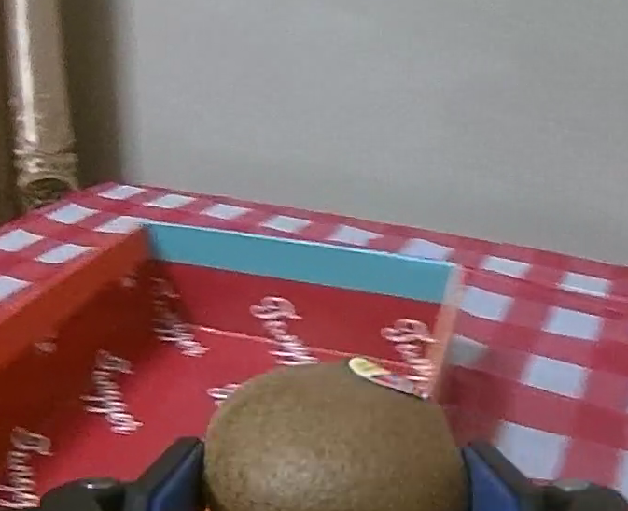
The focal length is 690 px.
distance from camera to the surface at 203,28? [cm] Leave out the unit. 59.8
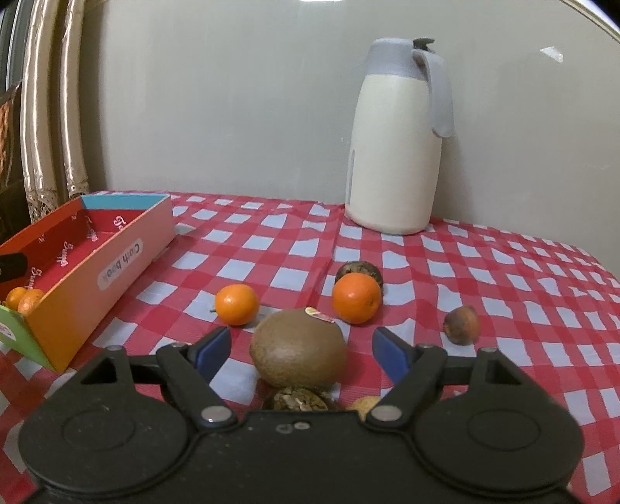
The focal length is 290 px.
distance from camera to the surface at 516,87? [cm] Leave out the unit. 32.6
